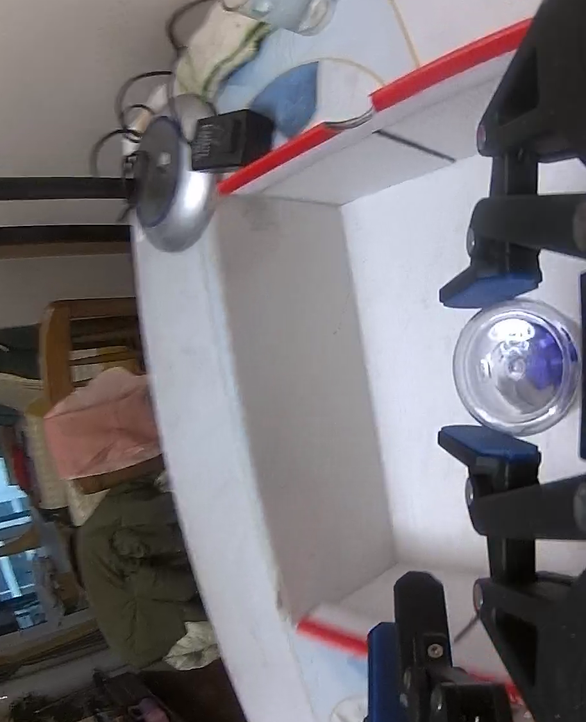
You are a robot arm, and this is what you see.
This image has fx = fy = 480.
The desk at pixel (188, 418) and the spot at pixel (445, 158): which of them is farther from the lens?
The desk at pixel (188, 418).
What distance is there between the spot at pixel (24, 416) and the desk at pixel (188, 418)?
2.398 metres.
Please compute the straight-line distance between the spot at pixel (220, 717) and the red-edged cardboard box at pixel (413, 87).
3.649 metres.
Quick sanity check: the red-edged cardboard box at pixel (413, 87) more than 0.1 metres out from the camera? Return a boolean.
True
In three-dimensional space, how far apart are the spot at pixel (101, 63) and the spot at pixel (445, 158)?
0.533 metres.
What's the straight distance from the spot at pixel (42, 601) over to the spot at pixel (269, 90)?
3.581 metres.
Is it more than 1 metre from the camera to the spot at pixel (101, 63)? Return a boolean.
False
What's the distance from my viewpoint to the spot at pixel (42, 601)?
2.780 metres.
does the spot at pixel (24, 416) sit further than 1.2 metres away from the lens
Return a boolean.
True
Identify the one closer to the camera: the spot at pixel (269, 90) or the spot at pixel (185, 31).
The spot at pixel (269, 90).
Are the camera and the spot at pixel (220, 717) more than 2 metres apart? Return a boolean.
True
